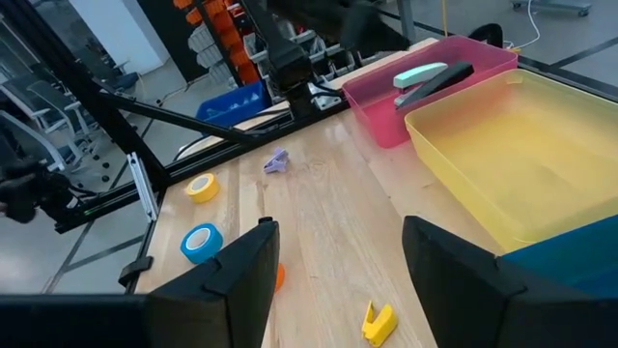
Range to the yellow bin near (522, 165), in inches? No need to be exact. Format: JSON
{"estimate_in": 16}
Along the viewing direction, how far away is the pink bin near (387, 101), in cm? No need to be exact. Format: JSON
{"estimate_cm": 64}
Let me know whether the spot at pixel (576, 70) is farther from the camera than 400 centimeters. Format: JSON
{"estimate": false}
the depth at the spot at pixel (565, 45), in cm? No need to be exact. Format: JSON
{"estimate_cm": 208}
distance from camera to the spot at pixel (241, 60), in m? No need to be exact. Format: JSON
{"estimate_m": 2.48}
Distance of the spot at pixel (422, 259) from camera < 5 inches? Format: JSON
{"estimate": true}
